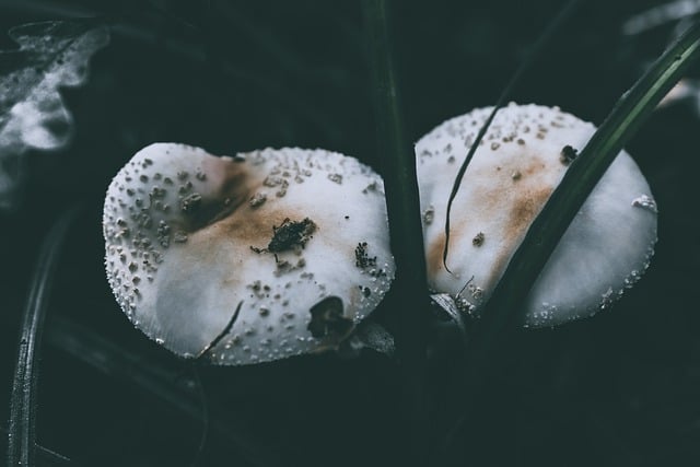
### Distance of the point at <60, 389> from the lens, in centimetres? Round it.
Close to 30cm.

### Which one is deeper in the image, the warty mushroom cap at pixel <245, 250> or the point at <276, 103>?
Probably the point at <276, 103>.

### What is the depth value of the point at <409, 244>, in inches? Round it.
Around 9in.

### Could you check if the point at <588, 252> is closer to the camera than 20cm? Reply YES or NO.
NO

